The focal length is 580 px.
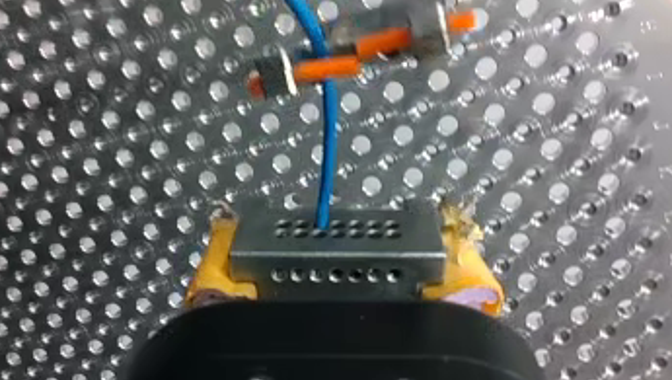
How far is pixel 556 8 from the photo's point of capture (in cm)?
23.9

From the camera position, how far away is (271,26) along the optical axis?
0.27 metres

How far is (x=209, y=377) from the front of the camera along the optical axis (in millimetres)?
75

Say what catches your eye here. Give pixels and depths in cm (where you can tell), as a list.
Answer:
- orange-tipped clip [351, 63]: 10.1 cm
- grey connector [334, 248]: 11.7 cm
- blue cable [330, 149]

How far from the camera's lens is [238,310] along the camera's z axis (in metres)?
0.09

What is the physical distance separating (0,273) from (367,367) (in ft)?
1.07

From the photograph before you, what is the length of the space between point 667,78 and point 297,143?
159mm

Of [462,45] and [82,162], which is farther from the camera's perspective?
[82,162]

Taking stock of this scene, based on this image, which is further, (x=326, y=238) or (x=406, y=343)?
(x=326, y=238)

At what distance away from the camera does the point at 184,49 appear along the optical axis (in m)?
0.28

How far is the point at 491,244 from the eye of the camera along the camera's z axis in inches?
10.73

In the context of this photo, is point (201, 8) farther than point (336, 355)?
Yes

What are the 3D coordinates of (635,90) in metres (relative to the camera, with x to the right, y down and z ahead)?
(0.123, -0.041, 0.242)

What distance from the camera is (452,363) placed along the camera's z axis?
7.7 centimetres

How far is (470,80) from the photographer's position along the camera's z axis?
0.25 metres

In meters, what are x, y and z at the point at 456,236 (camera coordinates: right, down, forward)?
(0.026, 0.010, 0.127)

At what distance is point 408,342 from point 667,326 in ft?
0.78

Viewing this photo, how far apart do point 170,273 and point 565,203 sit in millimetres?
202
